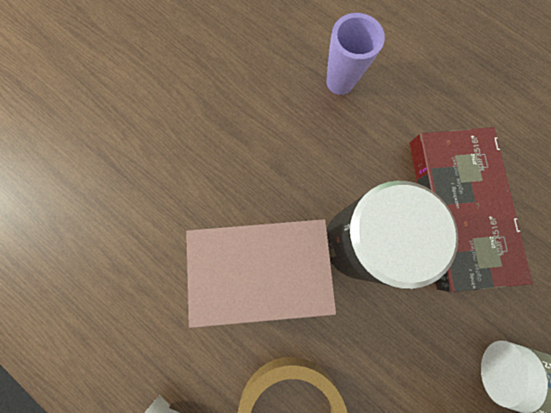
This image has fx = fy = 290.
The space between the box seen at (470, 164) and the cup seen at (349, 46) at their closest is 8cm.
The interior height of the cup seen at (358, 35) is 7cm.
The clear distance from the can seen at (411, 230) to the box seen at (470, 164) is 3cm.
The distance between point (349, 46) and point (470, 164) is 17cm.
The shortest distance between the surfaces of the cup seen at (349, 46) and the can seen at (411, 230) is 12cm.
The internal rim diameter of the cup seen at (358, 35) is 4cm.
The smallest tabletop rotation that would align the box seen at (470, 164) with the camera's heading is 10 deg.
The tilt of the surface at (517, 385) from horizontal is 90 deg.
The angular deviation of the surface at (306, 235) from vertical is 90 deg.
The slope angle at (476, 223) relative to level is 0 deg.
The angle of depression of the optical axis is 79 deg.
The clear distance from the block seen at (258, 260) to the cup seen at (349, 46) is 15cm.
